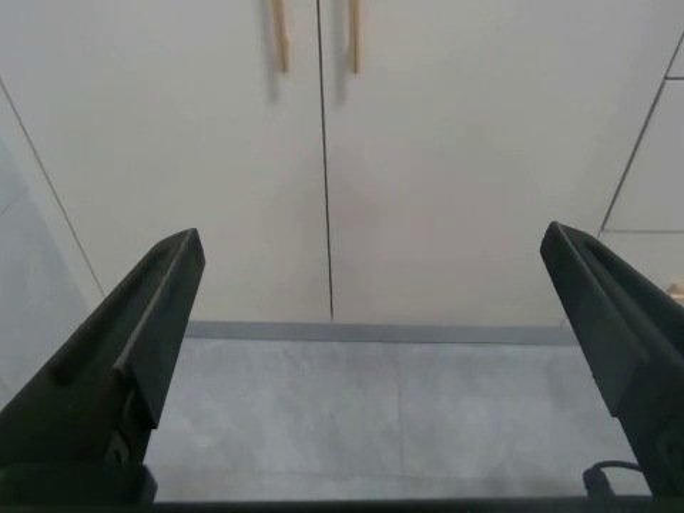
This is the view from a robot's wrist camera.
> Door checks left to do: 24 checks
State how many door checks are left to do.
There are 24 checks left to do.
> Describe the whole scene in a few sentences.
Two pale doors with light wood-coloured handles stand closed side by side, above a grey floor. Black gripper fingers reach in from the left and right edges of the view. Part of a dark cable is visible near the bottom right.
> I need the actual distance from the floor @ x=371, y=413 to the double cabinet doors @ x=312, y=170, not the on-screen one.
Around 41.8 cm.
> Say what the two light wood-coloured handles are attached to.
The pale cabinet doors
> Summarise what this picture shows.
The picture shows a black gripper in front of closed, pale cabinet doors and a grey floor.
